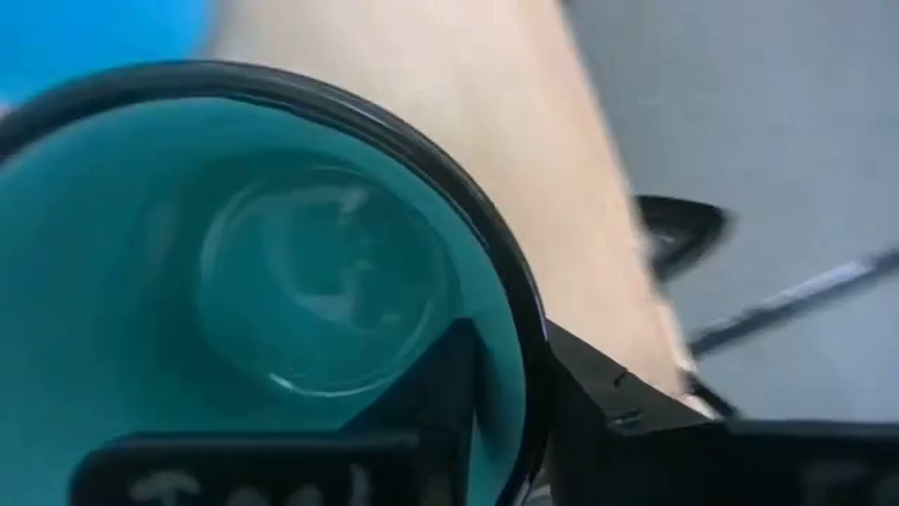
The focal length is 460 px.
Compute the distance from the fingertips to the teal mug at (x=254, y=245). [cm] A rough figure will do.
7 cm
